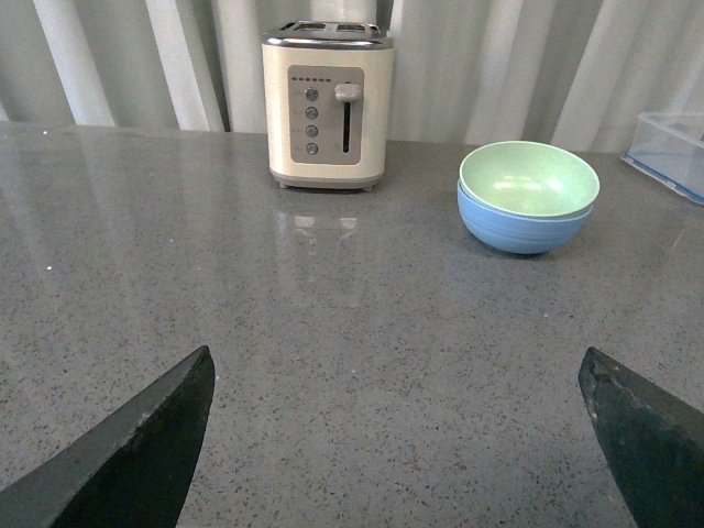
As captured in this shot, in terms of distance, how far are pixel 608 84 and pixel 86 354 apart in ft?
2.676

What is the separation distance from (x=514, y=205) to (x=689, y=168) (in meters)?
0.319

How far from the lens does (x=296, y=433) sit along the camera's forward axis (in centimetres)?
26.3

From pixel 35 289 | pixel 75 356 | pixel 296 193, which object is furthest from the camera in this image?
pixel 296 193

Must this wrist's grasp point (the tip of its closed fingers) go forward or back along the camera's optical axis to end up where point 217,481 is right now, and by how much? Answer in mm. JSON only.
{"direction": "forward", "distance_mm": 134}

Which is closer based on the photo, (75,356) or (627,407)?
(627,407)

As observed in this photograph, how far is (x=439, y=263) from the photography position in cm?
43.3

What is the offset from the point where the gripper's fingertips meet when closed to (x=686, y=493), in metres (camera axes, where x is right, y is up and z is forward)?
(0.047, -0.016, -0.029)

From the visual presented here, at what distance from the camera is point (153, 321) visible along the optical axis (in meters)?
0.345

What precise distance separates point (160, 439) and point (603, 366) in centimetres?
8.9

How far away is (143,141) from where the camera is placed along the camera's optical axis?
73.3 centimetres

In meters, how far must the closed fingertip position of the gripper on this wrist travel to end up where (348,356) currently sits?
0.223

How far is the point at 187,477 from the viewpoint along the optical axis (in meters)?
0.088

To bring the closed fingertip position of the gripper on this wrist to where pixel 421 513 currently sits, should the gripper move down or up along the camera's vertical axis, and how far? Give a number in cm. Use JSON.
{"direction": "down", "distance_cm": 10.4}

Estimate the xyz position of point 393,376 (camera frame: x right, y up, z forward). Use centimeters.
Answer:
(2.9, -7.4, 30.6)

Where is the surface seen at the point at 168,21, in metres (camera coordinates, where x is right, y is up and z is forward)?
(-0.287, 0.391, 0.682)

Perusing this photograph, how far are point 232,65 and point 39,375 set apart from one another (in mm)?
598

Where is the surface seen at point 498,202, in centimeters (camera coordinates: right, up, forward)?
(16.5, 7.6, 49.1)

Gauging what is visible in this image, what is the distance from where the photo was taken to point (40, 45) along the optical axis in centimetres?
74.4

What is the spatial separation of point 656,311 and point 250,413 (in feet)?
1.155

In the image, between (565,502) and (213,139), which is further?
(213,139)

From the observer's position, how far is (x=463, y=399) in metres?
0.290

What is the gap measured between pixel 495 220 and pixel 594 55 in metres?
0.462

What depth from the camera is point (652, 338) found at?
1.156 ft

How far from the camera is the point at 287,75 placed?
1.579 ft

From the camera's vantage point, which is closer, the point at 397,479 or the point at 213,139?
the point at 397,479

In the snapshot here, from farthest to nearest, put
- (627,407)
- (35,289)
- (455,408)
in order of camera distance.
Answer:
(35,289)
(455,408)
(627,407)
